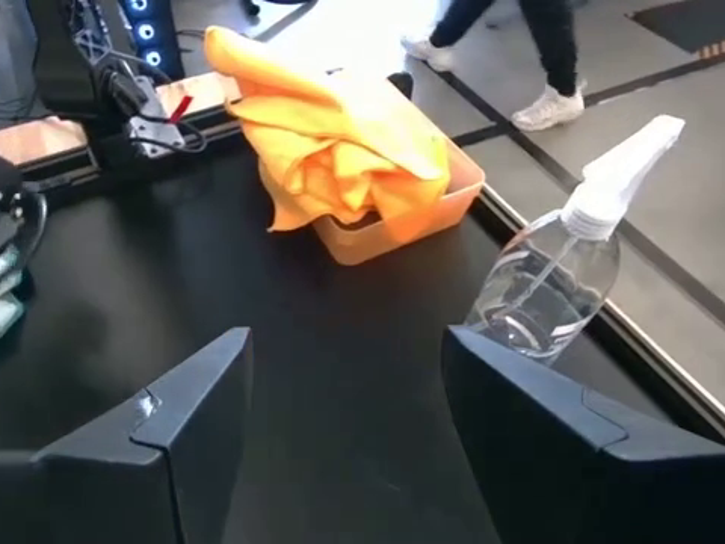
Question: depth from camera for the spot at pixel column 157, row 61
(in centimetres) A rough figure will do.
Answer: 211

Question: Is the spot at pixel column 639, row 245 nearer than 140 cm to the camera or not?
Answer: nope

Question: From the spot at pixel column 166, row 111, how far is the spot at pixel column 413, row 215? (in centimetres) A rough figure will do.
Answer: 39

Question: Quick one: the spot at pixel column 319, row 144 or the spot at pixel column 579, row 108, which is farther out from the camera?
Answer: spot at pixel column 579, row 108

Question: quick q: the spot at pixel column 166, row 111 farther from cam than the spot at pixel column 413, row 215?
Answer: yep

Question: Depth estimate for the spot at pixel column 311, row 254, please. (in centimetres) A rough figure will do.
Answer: 56

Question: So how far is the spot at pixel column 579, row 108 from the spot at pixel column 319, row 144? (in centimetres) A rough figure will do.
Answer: 206

